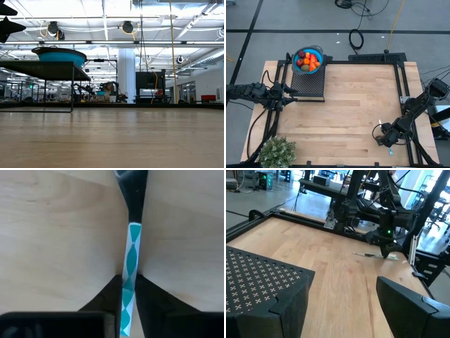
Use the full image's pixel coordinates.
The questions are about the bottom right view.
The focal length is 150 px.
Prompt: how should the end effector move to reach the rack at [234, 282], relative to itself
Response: Left 14 centimetres; down 5 centimetres; forward 9 centimetres.

